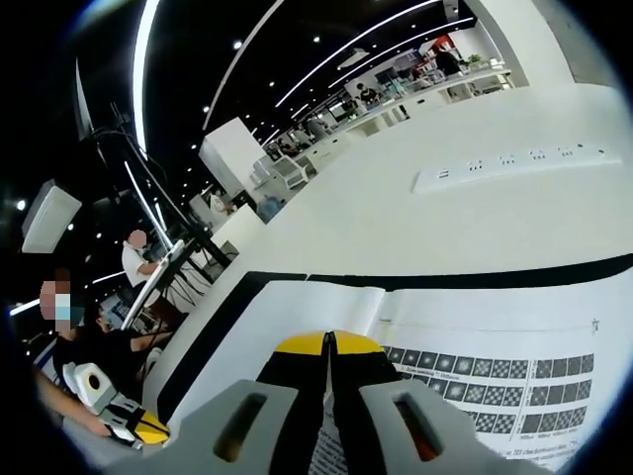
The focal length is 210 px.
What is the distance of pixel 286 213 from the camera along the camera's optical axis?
539 millimetres

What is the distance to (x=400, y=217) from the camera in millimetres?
205

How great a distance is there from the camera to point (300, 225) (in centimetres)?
38.4

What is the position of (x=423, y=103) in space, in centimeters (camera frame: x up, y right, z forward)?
(132.0, 93.5, 150.3)

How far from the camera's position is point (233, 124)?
12.645 ft

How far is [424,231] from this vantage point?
16.5cm

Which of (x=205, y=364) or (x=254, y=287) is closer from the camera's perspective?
(x=205, y=364)

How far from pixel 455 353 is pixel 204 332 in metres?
0.339

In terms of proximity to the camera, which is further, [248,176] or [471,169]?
[248,176]

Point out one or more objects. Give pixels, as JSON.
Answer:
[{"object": "white power strip", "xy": [514, 163]}]

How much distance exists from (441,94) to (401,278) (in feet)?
7.373

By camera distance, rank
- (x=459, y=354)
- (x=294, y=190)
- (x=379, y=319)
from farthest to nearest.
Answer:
(x=294, y=190) → (x=379, y=319) → (x=459, y=354)

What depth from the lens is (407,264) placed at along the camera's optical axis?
150 millimetres

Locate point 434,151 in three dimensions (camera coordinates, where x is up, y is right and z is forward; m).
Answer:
(0.146, 0.176, 0.282)

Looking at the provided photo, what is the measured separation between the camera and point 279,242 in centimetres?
37.9

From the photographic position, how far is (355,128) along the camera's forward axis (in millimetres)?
2328

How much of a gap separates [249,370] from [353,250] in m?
0.153

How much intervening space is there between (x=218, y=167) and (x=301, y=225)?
464.0 cm
